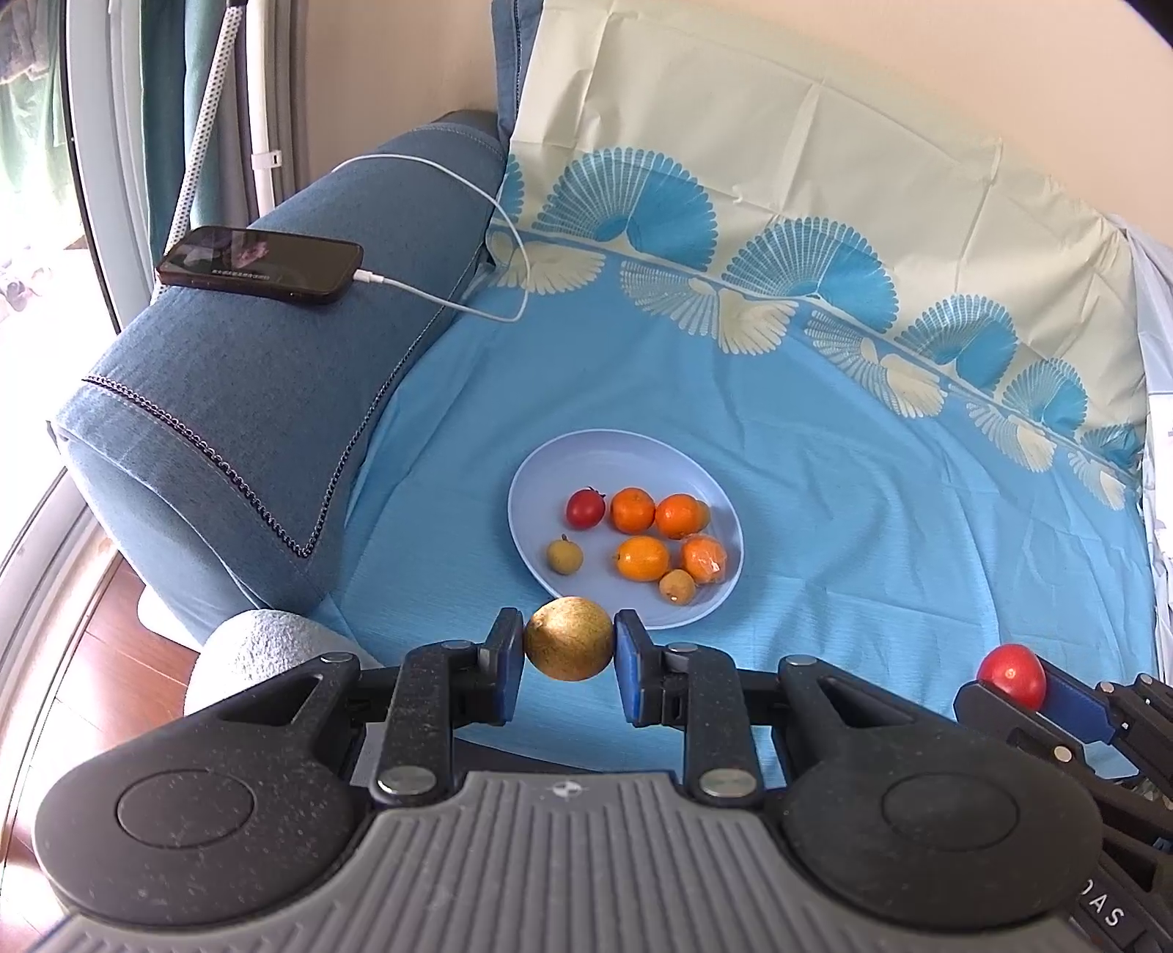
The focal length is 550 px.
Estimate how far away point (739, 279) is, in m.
0.729
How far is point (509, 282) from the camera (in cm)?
67.1
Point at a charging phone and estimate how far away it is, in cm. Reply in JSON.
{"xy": [311, 269], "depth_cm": 34.0}
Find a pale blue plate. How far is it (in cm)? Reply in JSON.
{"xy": [608, 461], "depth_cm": 48.4}
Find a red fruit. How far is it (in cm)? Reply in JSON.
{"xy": [1012, 670], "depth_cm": 13.2}
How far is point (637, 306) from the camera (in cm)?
68.3
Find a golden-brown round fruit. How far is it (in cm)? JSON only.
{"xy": [568, 633], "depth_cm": 12.9}
